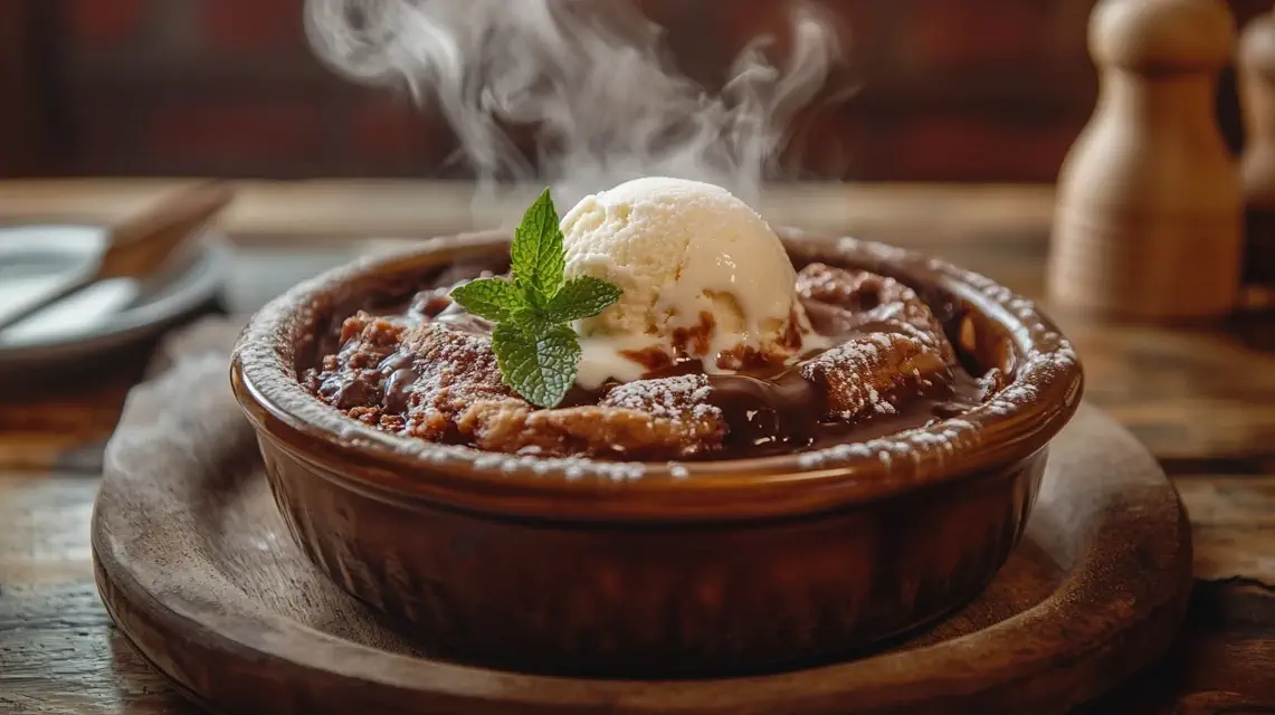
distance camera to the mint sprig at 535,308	39.0cm.
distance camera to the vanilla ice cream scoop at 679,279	40.1cm.
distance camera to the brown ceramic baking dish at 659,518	32.1cm.
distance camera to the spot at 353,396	38.7cm.
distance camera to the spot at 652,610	33.1cm.
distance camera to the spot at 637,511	32.0cm.
